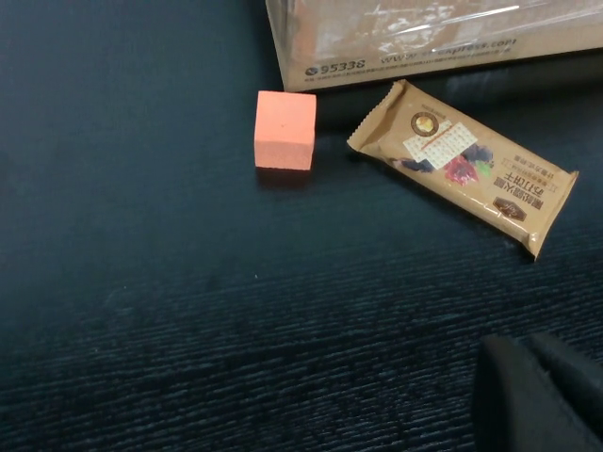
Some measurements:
**point <574, 99> or point <401, 307> nearer to camera**
Pretty sure it's point <401, 307>.

**Camera-to-point <145, 327> range? In mm, please.**
The camera is 326 mm from point <145, 327>.

**What's the depth of point <410, 18> in this frame? In mm, please.**
Approximately 323 mm.

**How far off is point <158, 242> from whoever took this picture? In mm, please.**
The depth is 344 mm.

